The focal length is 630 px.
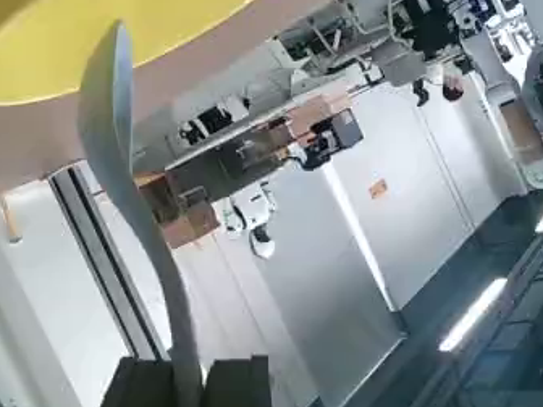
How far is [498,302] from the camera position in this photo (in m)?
5.94

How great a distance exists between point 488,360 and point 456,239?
215.6cm

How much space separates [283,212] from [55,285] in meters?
2.80

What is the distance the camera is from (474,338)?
18.431ft

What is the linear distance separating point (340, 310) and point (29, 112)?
6039 mm

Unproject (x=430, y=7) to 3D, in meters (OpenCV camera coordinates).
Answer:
(1.578, -1.959, 6.271)

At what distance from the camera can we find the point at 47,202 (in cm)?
387.7

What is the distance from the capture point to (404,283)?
7.08 metres

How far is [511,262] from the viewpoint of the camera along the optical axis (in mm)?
7010

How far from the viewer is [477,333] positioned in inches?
222.35

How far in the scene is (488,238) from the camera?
7449 millimetres

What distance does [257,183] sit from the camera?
4717mm

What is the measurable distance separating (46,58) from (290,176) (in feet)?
20.05

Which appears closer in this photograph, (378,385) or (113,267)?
(113,267)

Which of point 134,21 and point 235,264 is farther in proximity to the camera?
point 235,264

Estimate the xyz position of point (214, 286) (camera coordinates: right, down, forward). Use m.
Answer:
(-0.492, 0.705, 5.311)

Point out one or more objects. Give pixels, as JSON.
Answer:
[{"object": "pale plastic spoon", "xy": [109, 118]}]
